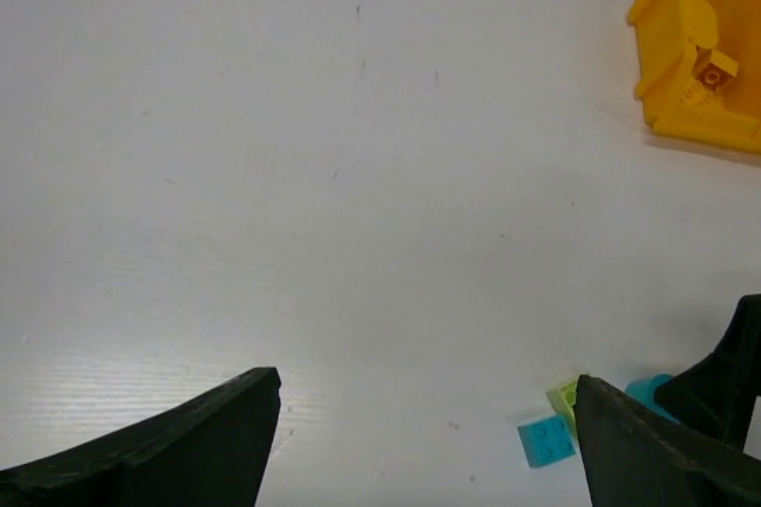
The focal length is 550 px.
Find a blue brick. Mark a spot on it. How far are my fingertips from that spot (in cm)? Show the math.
Where the fingertips would meet: pixel (423, 385), depth ≈ 14.9 cm
Blue brick: pixel (547, 438), depth ≈ 40.0 cm
Ahead = object depth − fingertip depth = 40.0 − 14.9 = 25.1 cm
Right of the fingertips ≈ 8.0 cm
Down from the fingertips ≈ 6.7 cm
Total distance = √(ahead² + right² + down²) = √(25.1² + 8.0² + 6.7²) = 27.2 cm
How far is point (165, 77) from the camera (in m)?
0.40
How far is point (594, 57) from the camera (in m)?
0.53
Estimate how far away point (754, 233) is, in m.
0.53
